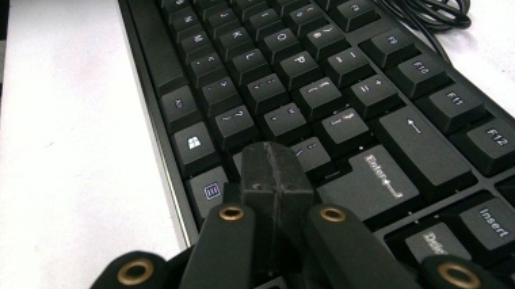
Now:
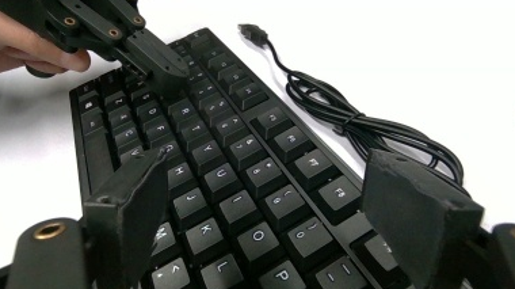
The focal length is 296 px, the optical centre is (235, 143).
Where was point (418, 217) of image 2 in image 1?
on the gripper
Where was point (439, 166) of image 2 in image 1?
[450, 1]
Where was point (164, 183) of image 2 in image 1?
on the gripper
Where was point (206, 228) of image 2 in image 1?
[237, 34]
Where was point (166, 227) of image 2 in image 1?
[201, 34]
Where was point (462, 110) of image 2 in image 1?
out of view
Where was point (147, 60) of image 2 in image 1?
out of view
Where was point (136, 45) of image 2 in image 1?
out of view
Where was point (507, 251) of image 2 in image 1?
on the gripper
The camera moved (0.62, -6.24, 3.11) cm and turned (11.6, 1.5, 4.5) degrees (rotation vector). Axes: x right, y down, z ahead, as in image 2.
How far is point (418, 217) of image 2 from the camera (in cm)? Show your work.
Same point in image 1: it moves with the camera, so can't triangulate
Depth ≈ 6.9 cm
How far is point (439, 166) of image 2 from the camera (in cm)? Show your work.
Same point in image 1: (450, 1)
Lens distortion: small
Without the rotation = (450, 1) rotated by (-11.6, -1.5, -4.5) degrees = (415, 57)
Parallax in y = 57 - 166 = -109 px
Pixels from centre = 57 - 143 = -86 px
Depth = (focal length · move down - pixels from centre · move ahead) / parallax = (296 · (-6.24) - (-86) · 3.11) / (-109) = (-1847.04 - (-267.46)) / (-109) = -1579.58 / (-109) = 14.5 cm
